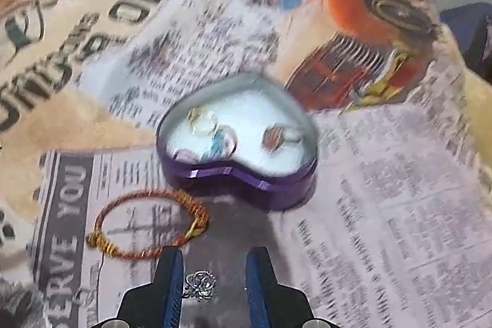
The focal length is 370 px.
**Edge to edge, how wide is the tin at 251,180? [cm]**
roughly 10.2 cm

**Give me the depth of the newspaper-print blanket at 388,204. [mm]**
Roughly 220 mm from the viewpoint.

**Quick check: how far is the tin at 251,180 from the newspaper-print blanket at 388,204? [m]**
About 0.094 m apart.

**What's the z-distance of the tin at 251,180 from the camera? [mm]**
The depth is 214 mm.

